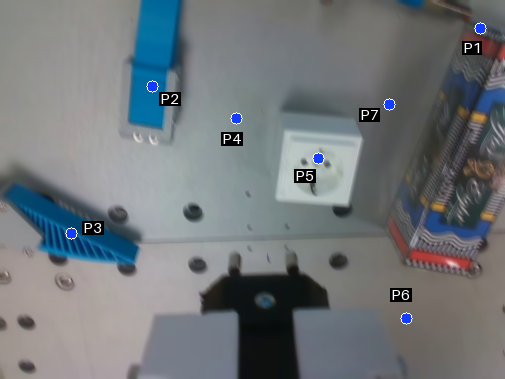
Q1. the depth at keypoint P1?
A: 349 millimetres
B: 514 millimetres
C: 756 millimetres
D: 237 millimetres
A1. A

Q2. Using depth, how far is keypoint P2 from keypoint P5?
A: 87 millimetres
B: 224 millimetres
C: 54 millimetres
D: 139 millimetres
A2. D

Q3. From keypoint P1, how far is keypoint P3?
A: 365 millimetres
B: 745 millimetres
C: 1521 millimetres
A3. A

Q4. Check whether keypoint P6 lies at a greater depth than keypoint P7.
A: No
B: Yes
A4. B

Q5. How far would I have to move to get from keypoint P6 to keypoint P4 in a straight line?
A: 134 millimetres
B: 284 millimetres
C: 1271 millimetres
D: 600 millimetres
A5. B

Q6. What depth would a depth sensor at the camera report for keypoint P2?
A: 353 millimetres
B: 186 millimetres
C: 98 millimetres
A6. A

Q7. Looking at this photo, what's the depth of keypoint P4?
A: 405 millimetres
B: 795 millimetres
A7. A

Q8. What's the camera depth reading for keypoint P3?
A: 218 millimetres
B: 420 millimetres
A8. B

